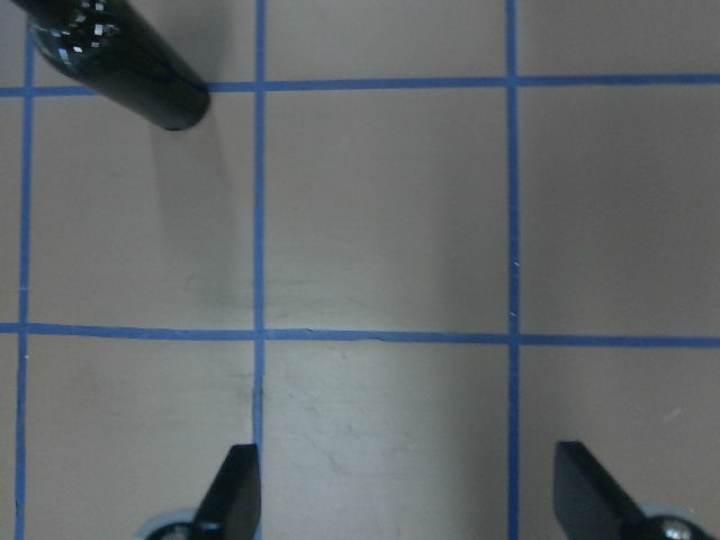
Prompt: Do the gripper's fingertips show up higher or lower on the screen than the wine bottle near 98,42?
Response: lower

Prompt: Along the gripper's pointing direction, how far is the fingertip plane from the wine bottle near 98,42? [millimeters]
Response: 207 mm

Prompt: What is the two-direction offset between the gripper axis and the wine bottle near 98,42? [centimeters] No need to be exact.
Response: left: 19 cm, up: 19 cm

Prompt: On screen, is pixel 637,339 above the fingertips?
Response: yes

